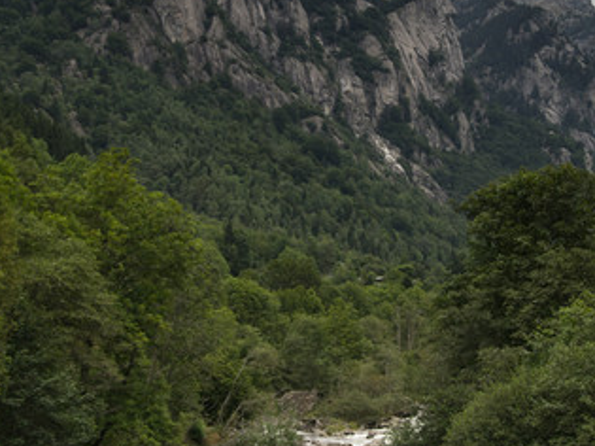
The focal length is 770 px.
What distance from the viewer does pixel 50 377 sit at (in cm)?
3285

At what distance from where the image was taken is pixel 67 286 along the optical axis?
115 feet

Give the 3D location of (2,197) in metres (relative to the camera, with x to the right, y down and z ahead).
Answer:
(-14.12, -1.26, 37.22)

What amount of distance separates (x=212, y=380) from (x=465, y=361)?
29.2m

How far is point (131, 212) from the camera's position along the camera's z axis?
43370mm

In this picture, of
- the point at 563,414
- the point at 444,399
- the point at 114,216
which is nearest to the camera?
the point at 563,414

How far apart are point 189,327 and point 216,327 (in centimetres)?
483

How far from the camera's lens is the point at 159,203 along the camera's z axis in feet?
148

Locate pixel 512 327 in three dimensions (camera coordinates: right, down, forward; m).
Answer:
(10.30, 4.98, 36.63)

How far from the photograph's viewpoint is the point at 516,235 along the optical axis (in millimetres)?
38242

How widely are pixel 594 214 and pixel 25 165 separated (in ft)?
187

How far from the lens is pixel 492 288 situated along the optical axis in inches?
1496

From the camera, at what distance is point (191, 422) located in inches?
2190

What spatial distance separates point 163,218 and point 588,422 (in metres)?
27.0

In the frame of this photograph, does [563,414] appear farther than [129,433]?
No

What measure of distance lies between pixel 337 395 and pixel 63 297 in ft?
160

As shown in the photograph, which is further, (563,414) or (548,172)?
(548,172)

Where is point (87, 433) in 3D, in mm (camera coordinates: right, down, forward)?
(-9141, 9171, 34295)

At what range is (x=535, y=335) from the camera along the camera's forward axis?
31.9 meters

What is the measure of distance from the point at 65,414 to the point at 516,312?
67.7ft

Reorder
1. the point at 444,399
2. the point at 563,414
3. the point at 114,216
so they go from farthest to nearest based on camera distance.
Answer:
the point at 114,216 > the point at 444,399 > the point at 563,414

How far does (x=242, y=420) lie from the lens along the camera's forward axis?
62.7 meters

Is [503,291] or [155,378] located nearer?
[503,291]
